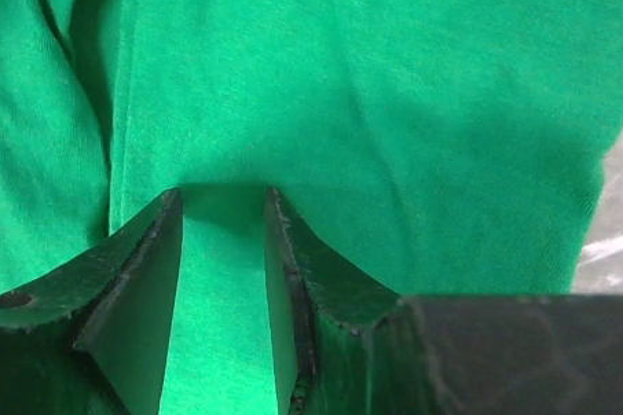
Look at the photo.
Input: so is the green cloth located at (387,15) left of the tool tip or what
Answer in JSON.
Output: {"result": false}
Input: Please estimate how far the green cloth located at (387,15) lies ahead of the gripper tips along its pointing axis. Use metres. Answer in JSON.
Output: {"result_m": 0.020}
